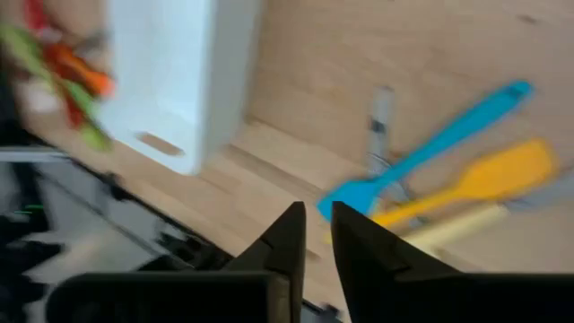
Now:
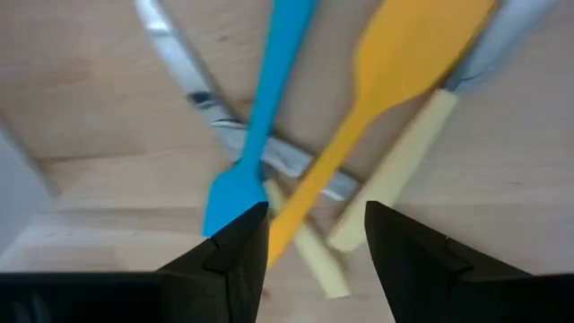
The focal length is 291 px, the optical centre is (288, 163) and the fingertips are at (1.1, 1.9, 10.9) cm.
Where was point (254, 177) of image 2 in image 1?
[373, 192]
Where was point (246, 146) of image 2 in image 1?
[381, 176]
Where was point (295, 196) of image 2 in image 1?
[388, 213]
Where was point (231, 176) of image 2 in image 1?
[359, 185]
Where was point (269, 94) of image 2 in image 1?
[418, 159]
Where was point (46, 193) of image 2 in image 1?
[234, 133]
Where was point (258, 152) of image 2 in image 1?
[386, 182]
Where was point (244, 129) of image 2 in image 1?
[387, 167]
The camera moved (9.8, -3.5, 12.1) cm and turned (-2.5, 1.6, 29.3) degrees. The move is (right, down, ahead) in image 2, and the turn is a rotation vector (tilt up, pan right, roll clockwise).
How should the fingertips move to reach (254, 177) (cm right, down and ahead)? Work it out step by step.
Same point in image 1: (373, 192)
Lens distortion: small
With the camera's turn undone = (373, 192) rotated by (2.5, -1.6, -29.3) degrees = (365, 137)
Shift in x = 365 - 254 = 111 px
Pixels from centre = 365 - 288 = 77 px
Depth = (focal length * move right - pixels from centre * move ahead) / shift = (291 * 9.8 - 77 * 12.1) / 111 = (2851.8 - 931.7) / 111 = 1920.1 / 111 = 17.3 cm
Right of the camera = (x - centre x) * depth / focal length = (254 - 288) * 17.3 / 291 = -2.0 cm
Down from the camera = (y - centre y) * depth / focal length = (177 - 163) * 17.3 / 291 = 0.8 cm
Offset = (right, down, depth) - fingertips = (-2.0, 0.8, 17.3) - (1.1, 1.9, 10.9) = (-3.1, -1.1, 6.4) cm
Between the fingers? no
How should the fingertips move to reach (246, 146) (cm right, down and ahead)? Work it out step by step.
Same point in image 1: (381, 176)
Lens distortion: small
With the camera's turn undone = (381, 176) rotated by (2.5, -1.6, -29.3) degrees = (364, 119)
Shift in x = 364 - 246 = 118 px
Pixels from centre = 364 - 288 = 76 px
Depth = (focal length * move right - pixels from centre * move ahead) / shift = (291 * 9.8 - 76 * 12.1) / 118 = (2851.8 - 919.6) / 118 = 1932.2 / 118 = 16.4 cm
Right of the camera = (x - centre x) * depth / focal length = (246 - 288) * 16.4 / 291 = -2.4 cm
Down from the camera = (y - centre y) * depth / focal length = (146 - 163) * 16.4 / 291 = -1.0 cm
Offset = (right, down, depth) - fingertips = (-2.4, -1.0, 16.4) - (1.1, 1.9, 10.9) = (-3.5, -2.9, 5.5) cm
Between the fingers? no
